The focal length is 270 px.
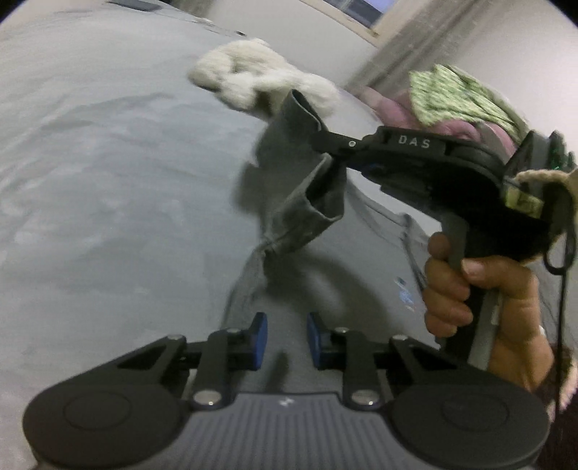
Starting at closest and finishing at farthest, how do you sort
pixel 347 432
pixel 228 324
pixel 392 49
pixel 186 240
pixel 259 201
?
1. pixel 347 432
2. pixel 228 324
3. pixel 186 240
4. pixel 259 201
5. pixel 392 49

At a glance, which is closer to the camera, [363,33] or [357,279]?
[357,279]

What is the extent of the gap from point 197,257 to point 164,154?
129 millimetres

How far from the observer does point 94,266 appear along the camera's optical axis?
14.8 cm

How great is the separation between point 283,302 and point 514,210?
0.183 metres

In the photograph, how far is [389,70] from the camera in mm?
1771

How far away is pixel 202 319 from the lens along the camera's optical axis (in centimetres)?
17.4

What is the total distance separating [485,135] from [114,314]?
1168 millimetres

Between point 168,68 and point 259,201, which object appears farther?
point 168,68

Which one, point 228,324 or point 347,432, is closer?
point 347,432

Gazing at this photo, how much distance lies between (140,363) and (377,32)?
8.752 feet

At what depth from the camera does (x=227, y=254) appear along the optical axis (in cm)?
21.9

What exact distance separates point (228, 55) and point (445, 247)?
507 mm

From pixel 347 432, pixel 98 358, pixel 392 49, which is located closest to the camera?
pixel 347 432

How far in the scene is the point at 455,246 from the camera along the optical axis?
156mm

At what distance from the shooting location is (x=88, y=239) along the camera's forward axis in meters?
0.154

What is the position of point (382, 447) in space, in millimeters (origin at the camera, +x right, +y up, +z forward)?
(20, -40, 43)

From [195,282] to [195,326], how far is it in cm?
3.4

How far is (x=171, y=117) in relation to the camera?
0.290 metres

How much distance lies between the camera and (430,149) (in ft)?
0.411

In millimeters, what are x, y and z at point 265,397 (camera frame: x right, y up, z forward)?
(-5, -36, 61)

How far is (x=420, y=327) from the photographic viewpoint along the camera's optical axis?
31.0cm

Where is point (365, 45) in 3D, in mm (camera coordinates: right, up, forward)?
(679, 1799, 1735)
